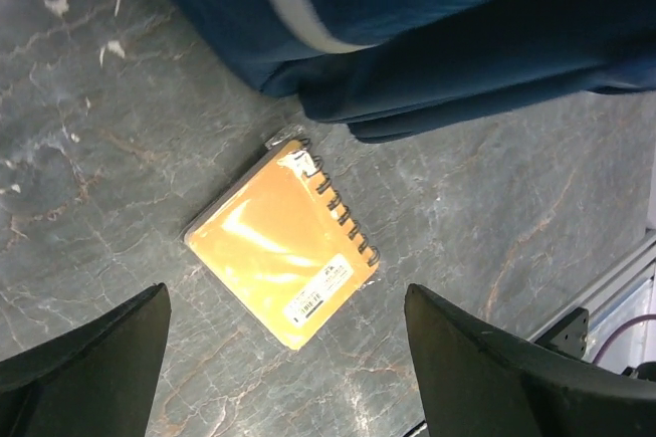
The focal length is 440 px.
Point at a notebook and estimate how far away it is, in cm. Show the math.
Location: (275, 236)
Endpoints: (235, 295), (339, 196)
Apparent size = √((339 - 235)² + (295 - 196)²) = 144 px
Actual size ≈ 8.2 cm
Distance from the camera = focal length × actual size / apparent size = 440 × 8.2 / 144 = 25.1 cm
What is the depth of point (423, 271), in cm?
33.4
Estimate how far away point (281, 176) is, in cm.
23.1
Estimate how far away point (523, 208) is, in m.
0.392
